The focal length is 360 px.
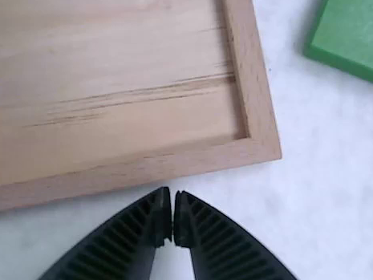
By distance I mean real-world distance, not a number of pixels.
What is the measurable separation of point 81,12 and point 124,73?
28 mm

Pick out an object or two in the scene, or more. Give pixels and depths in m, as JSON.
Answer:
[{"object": "green square", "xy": [365, 24], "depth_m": 0.131}]

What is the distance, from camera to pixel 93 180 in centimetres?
13.4

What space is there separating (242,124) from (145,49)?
0.153 ft

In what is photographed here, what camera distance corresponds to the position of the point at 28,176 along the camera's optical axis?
135mm

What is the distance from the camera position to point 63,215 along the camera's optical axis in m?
0.13

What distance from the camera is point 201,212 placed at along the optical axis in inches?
4.44

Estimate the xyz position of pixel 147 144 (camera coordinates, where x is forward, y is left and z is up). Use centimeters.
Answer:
(13.5, 1.5, -0.2)

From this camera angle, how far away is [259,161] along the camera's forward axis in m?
0.13

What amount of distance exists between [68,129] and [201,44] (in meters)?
0.06

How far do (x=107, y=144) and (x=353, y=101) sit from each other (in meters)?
0.09

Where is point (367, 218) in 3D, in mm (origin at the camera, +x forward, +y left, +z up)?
(130, -66, -28)

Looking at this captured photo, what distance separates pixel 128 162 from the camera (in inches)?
5.17

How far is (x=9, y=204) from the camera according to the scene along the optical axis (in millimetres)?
131

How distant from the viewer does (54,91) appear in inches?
5.41

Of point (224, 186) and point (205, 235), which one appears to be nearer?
point (205, 235)

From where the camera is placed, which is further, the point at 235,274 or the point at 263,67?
the point at 263,67
